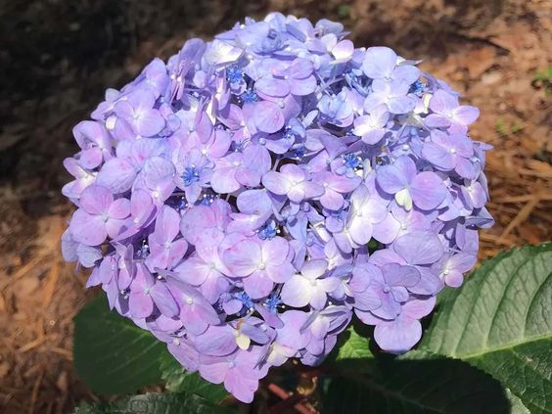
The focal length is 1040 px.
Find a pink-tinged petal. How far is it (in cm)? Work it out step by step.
Pixel: (419, 248)
Opposite edges: (393, 246), (442, 250)
Apparent size = sqrt((442 - 393)^2 + (250 - 246)^2) = 49 px
Physical size ≈ 2.1 cm
Depth = focal length * physical size / apparent size = 1040 * 2.1 / 49 = 44.6 cm
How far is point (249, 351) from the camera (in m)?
0.457
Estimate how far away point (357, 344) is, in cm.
56.0
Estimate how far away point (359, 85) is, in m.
0.483
